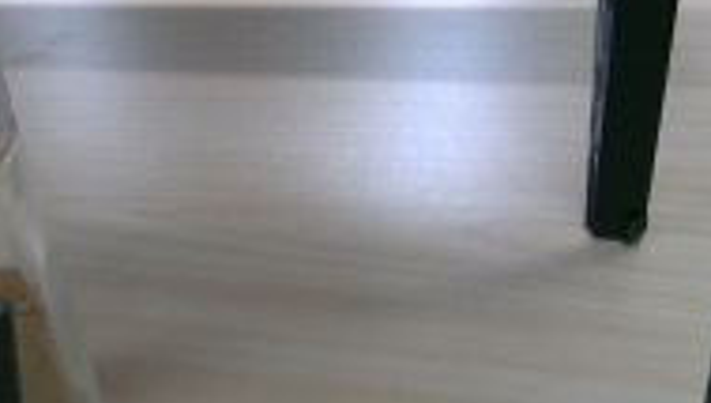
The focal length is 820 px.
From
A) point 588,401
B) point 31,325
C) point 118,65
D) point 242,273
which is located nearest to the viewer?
point 31,325

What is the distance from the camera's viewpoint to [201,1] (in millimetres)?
534

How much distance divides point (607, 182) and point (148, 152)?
197mm

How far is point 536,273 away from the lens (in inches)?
11.02

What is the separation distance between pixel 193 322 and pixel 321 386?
5.4 cm

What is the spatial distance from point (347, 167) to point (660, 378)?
15.5 centimetres

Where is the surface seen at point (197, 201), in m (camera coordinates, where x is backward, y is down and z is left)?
(-0.330, 0.000, 0.065)

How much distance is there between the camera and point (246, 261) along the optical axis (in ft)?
0.960

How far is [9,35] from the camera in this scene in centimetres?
50.9

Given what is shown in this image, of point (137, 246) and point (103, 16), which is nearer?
point (137, 246)

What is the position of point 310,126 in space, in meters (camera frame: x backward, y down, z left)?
(-0.380, -0.034, 0.022)

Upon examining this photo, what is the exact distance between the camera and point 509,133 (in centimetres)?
36.3

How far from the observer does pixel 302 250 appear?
0.971 ft

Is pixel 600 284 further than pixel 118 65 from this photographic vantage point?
No

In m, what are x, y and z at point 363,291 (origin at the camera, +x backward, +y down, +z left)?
(-0.275, 0.031, -0.002)

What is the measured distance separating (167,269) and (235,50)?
202 millimetres

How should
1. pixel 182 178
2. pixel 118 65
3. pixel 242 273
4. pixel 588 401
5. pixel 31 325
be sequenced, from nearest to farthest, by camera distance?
pixel 31 325 → pixel 588 401 → pixel 242 273 → pixel 182 178 → pixel 118 65

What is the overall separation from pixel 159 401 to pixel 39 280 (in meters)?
0.092

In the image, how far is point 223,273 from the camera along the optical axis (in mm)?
287

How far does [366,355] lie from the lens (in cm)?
24.8

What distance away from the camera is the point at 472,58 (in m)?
0.435

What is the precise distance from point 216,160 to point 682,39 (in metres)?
0.248
